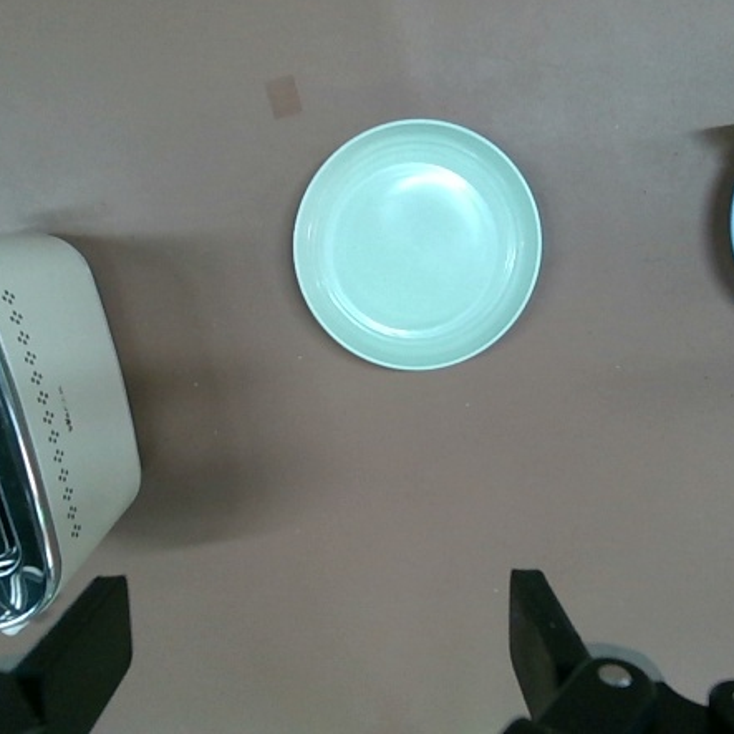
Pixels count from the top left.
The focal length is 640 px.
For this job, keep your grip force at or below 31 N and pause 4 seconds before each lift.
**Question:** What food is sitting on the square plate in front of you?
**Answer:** None; the plate is round and empty.

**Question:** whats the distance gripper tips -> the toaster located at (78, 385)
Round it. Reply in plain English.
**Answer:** Right now, the toaster located at (78, 385) is 0.35 m from the gripper tips.

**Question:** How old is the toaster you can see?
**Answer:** I can't tell the toaster's age from a photo.

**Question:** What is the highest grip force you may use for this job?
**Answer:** 31 N

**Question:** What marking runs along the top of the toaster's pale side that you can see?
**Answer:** A row of small dark dot clusters runs along it.

